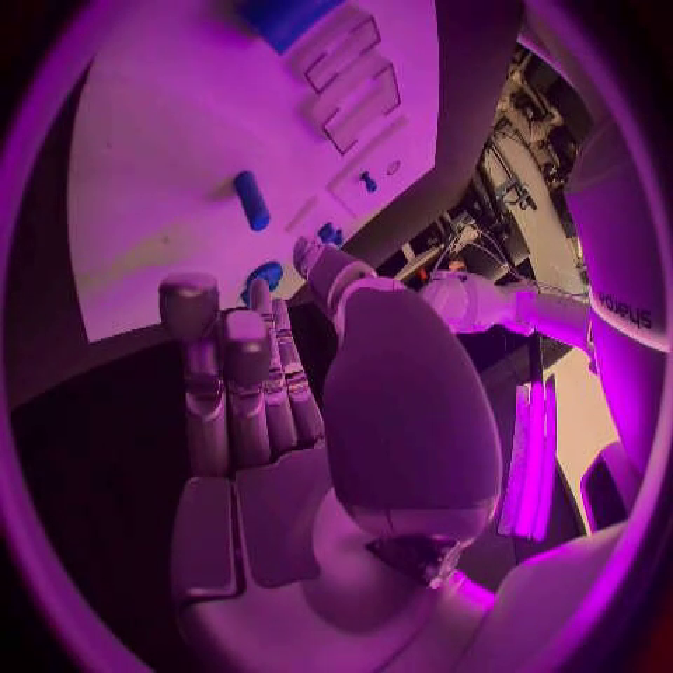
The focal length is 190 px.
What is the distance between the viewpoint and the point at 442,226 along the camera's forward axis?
139.7cm

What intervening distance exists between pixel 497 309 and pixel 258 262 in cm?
50.0

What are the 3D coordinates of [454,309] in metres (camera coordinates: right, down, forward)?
(0.239, -0.042, 0.317)

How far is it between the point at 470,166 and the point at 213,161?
0.530m

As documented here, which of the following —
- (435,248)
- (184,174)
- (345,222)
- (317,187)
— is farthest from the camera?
(435,248)

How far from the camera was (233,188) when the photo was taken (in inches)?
5.03

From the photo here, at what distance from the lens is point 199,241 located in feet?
0.485

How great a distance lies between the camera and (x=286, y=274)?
0.326m

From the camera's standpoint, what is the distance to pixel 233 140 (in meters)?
0.094

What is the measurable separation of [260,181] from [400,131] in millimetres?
162

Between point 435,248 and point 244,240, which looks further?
point 435,248

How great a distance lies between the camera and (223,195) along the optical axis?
12.7 cm

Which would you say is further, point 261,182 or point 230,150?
point 261,182

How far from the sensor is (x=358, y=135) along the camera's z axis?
12.8cm

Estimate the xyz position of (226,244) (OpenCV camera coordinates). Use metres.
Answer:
(-0.113, -0.079, 0.176)

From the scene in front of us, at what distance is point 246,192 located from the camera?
0.115 m

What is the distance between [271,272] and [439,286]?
29.7 cm

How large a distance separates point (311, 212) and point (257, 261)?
9.1cm

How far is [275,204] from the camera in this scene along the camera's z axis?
0.173m

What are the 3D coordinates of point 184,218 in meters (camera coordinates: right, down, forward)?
(-0.120, -0.078, 0.115)

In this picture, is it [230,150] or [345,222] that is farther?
[345,222]

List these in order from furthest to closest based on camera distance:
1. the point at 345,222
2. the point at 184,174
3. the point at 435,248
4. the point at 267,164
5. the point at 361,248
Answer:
the point at 435,248, the point at 361,248, the point at 345,222, the point at 267,164, the point at 184,174

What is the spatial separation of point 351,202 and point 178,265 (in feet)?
0.738
